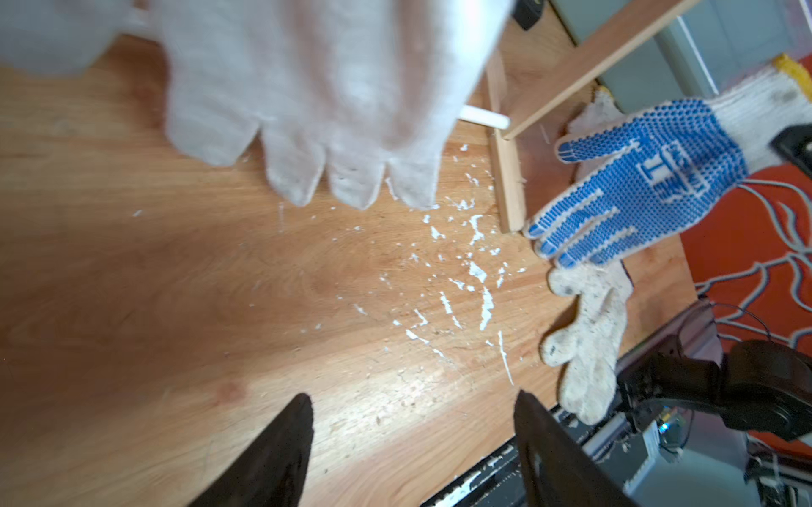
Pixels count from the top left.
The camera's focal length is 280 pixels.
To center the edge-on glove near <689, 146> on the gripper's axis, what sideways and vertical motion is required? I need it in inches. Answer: 8.6 right and 2.1 up
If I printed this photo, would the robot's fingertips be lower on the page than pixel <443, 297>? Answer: yes
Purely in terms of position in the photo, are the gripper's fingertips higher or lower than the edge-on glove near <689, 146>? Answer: lower
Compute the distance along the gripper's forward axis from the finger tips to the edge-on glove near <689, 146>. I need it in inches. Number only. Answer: 6.6
